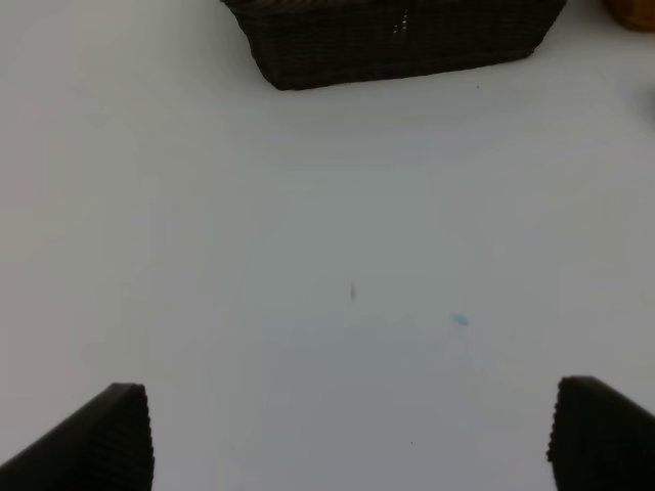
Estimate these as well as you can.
distance camera the dark basket @ [389, 46]
(in inches)
19.8 inches.
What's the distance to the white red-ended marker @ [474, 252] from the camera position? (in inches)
Not visible.
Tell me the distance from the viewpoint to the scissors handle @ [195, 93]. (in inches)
No scissors handle visible.
Say the depth of the spot at [593, 121]. (in inches)
20.2 inches.
